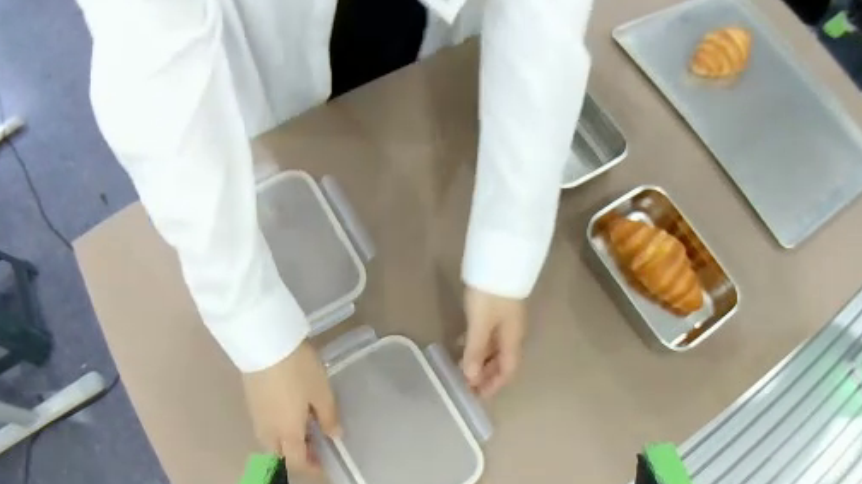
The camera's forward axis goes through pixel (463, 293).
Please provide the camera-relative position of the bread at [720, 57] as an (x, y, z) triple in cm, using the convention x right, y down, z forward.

(38.3, -35.1, 82.4)

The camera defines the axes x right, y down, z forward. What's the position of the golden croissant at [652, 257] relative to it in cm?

(21.9, -4.2, 69.7)

